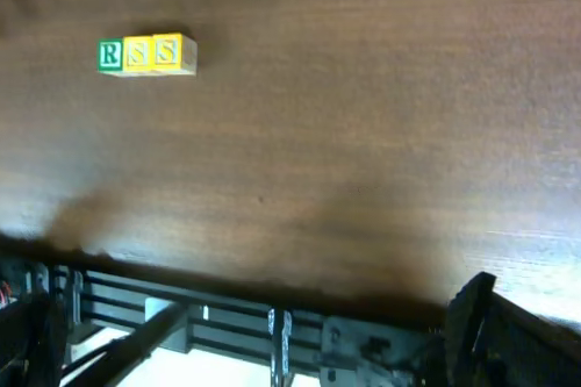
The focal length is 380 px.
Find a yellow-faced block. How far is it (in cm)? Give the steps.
Position in the image: (174, 62)
Opposite edges: (155, 54), (196, 54)
Size in pixels = 196 - 155 = 41 px
Real size ≈ 3.8 cm
Distance = focal length · real size / size in pixels = 380 · 3.8 / 41 = 35.2 cm
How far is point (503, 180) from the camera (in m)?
0.283
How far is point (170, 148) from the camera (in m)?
0.380
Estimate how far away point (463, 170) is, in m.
0.291
